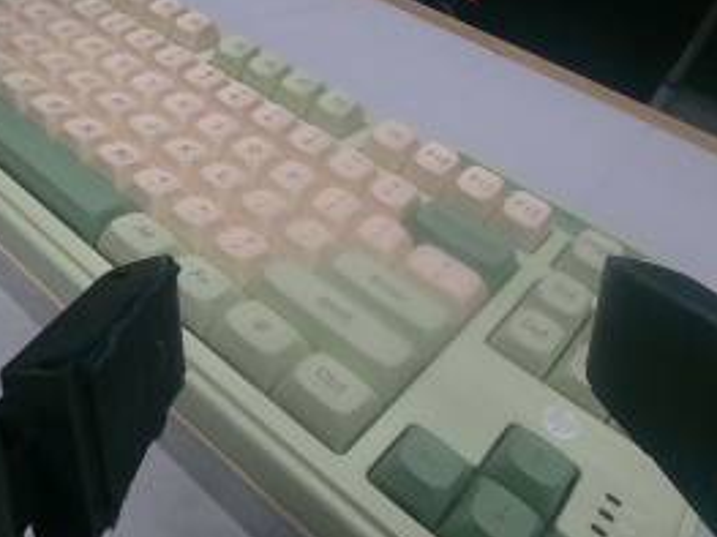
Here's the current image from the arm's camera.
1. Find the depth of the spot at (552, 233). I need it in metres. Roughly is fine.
Around 0.21 metres.
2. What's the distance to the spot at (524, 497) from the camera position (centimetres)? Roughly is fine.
The depth is 14 centimetres.
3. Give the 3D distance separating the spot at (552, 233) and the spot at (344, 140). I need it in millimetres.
The distance is about 86 millimetres.
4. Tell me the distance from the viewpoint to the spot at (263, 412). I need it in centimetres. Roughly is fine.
Maybe 14 centimetres.
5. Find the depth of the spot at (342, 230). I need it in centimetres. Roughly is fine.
The spot at (342, 230) sits about 19 centimetres away.
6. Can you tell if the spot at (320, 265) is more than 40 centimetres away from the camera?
nope
